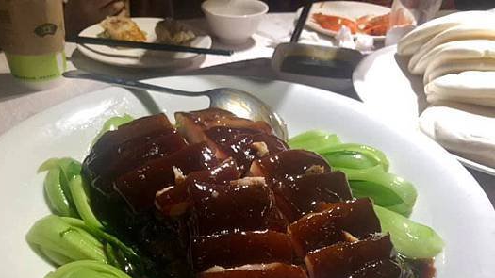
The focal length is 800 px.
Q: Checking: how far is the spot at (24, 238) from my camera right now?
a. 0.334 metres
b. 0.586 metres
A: b
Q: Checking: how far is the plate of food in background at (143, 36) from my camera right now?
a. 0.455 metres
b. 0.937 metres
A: b
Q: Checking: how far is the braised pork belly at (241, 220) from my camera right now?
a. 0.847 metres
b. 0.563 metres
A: b
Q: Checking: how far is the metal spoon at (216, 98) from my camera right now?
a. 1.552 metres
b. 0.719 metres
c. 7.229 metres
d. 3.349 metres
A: b
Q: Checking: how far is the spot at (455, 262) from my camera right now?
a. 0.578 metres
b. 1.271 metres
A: a
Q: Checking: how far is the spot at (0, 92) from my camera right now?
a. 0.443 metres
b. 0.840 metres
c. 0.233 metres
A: b
